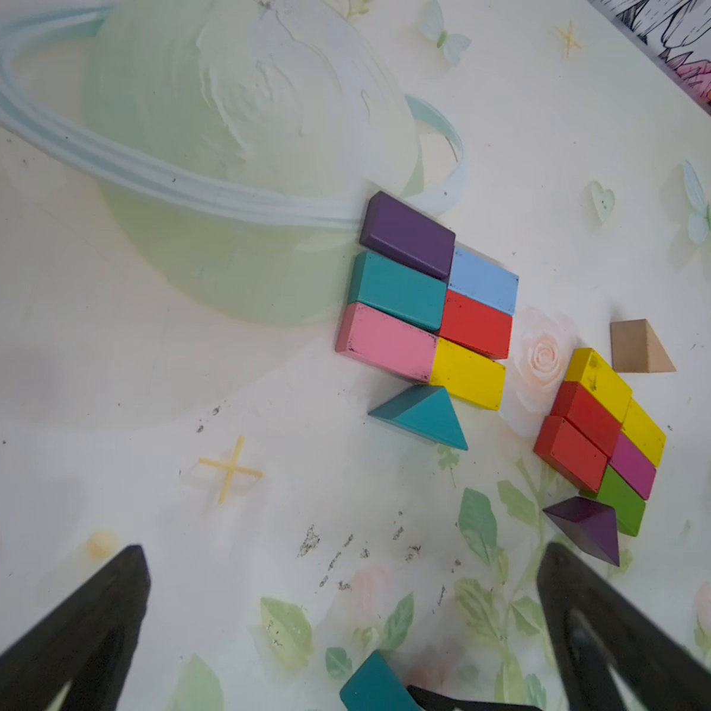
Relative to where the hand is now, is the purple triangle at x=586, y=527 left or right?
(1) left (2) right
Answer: (2)
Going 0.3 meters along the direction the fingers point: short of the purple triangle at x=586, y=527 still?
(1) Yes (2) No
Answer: (2)
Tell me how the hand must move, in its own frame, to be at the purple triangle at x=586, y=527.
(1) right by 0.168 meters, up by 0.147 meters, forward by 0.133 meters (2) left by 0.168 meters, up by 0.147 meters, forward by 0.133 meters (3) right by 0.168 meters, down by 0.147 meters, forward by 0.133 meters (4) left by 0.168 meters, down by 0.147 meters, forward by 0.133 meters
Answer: (3)
